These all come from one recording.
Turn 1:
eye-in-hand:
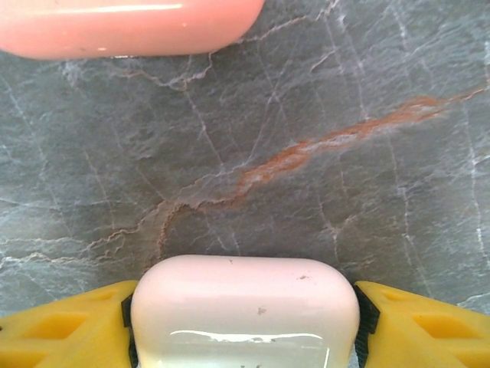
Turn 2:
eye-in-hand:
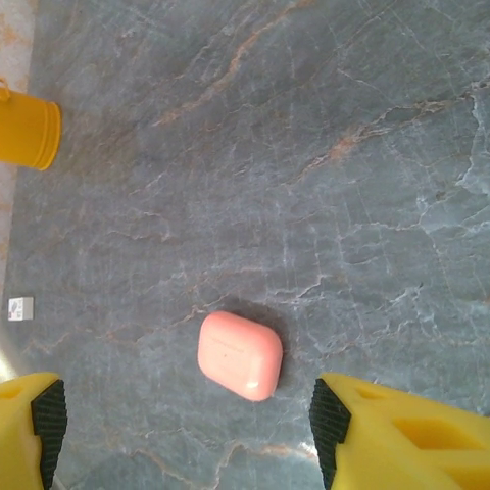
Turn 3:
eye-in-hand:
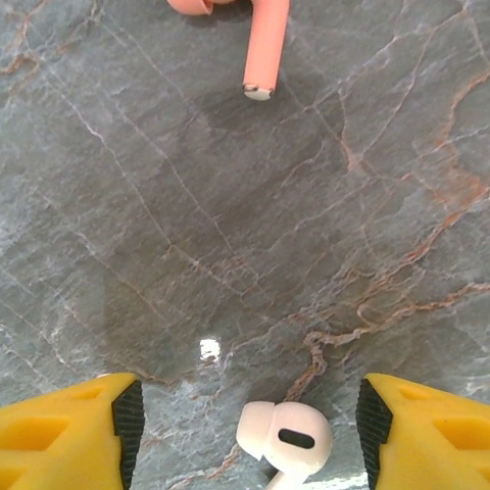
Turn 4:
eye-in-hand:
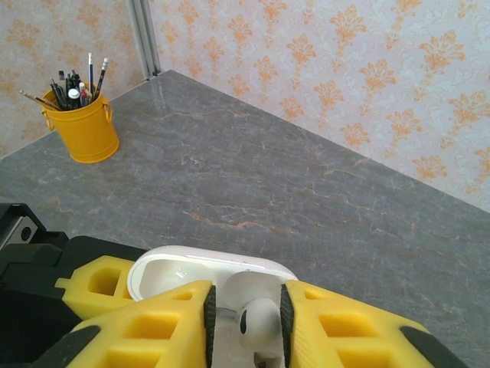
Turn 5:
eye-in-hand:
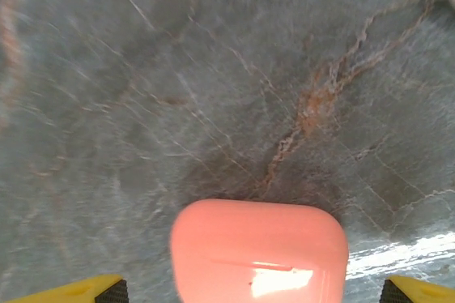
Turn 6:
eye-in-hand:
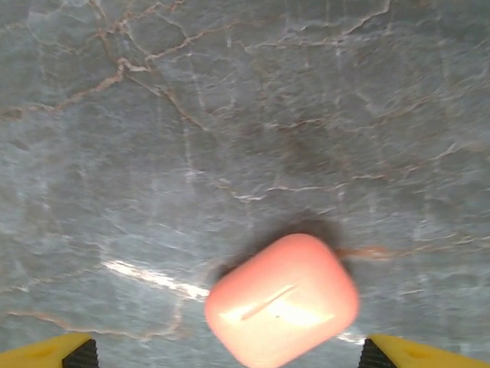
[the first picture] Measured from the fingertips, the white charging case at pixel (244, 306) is 2.3 cm away.
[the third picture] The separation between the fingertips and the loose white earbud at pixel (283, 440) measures 1.3 cm.
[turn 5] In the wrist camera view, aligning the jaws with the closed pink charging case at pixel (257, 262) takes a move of 0.1 cm to the right and 0.3 cm up.
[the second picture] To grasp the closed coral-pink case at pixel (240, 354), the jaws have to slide right.
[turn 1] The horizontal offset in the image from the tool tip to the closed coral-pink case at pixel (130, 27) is 2.1 cm to the left.
